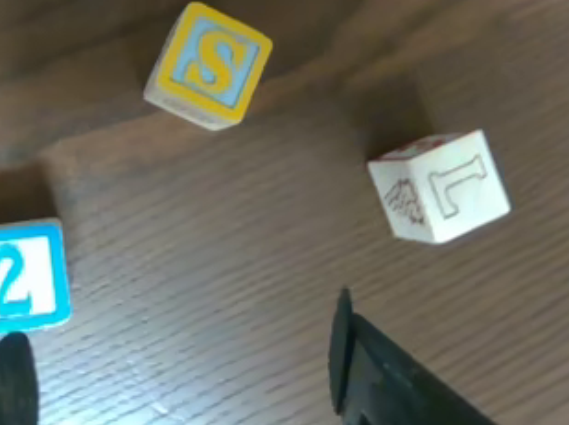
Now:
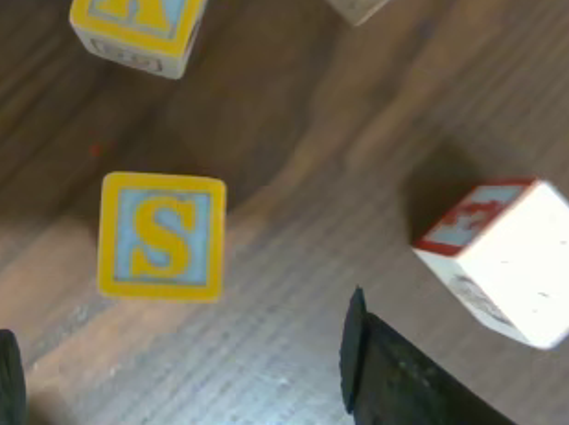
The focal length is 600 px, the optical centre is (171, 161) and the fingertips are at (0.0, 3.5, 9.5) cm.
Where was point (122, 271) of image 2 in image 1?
[177, 75]
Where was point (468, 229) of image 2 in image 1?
[418, 149]
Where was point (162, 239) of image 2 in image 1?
[215, 64]
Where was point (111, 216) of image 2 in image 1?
[184, 32]
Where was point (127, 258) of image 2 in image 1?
[185, 67]
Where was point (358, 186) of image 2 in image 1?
[343, 105]
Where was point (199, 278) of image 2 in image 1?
[231, 103]
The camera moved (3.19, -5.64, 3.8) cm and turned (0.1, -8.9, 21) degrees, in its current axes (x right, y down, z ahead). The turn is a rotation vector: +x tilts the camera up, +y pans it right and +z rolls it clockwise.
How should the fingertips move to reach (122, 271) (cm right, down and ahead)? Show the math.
In image 1: (177, 75)
Lens distortion: small
Without the rotation = (177, 75) rotated by (-0.1, 8.9, -21) degrees = (237, 62)
Disparity in y = 62 - 271 = -209 px
Pixels from centre = 62 - 161 = -99 px
Depth = (focal length × move down - pixels from centre × move ahead) / disparity = (600 × (-5.64) - (-99) × 3.8) / (-209) = (-3384 - (-376.2)) / (-209) = -3007.8 / (-209) = 14.4 cm
Right of the camera = (x - centre x) × depth / focal length = (122 - 171) × 14.4 / 600 = -1.2 cm
Down from the camera = (y - centre y) × depth / focal length = (271 - 161) × 14.4 / 600 = 2.6 cm
Offset = (right, down, depth) - fingertips = (-1.2, 2.6, 14.4) - (0.0, 3.5, 9.5) = (-1.2, -0.9, 4.9) cm
Would closing now pinch that exact spot? no
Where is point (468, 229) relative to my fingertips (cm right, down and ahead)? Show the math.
In image 1: (418, 149)
Lens distortion: small
Without the rotation = (418, 149) rotated by (-0.1, 8.9, -21) degrees = (510, 37)
Disparity in y = 37 - 229 = -192 px
Pixels from centre = 37 - 161 = -124 px
Depth = (focal length × move down - pixels from centre × move ahead) / disparity = (600 × (-5.64) - (-124) × 3.8) / (-192) = (-3384 - (-471.2)) / (-192) = -2912.8 / (-192) = 15.2 cm
Right of the camera = (x - centre x) × depth / focal length = (468 - 171) × 15.2 / 600 = 7.5 cm
Down from the camera = (y - centre y) × depth / focal length = (229 - 161) × 15.2 / 600 = 1.7 cm
Offset = (right, down, depth) - fingertips = (7.5, 1.7, 15.2) - (0.0, 3.5, 9.5) = (7.5, -1.8, 5.7) cm
Would closing now pinch that exact spot? no
